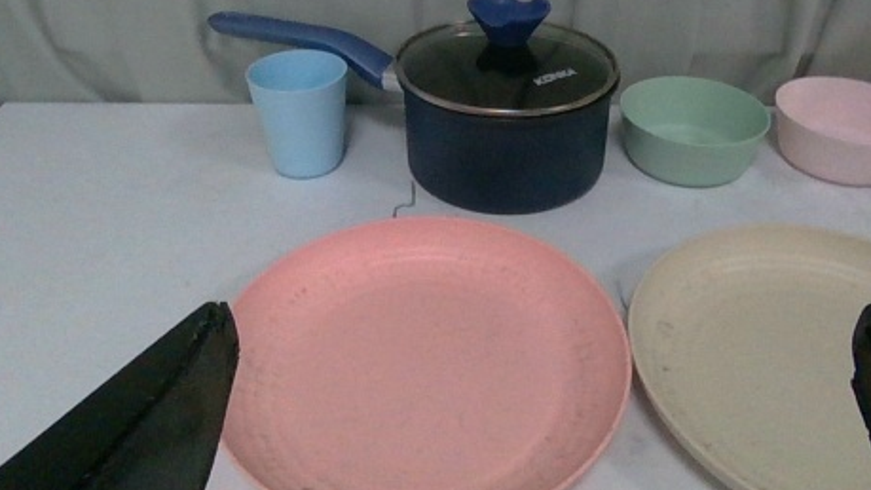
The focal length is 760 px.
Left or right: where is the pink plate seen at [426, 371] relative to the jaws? Left, judging by the image.
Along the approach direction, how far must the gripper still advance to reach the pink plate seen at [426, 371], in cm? Around 23.1 cm to go.
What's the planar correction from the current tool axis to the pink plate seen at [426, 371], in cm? Move the gripper 2.8 cm left and 25.3 cm down.
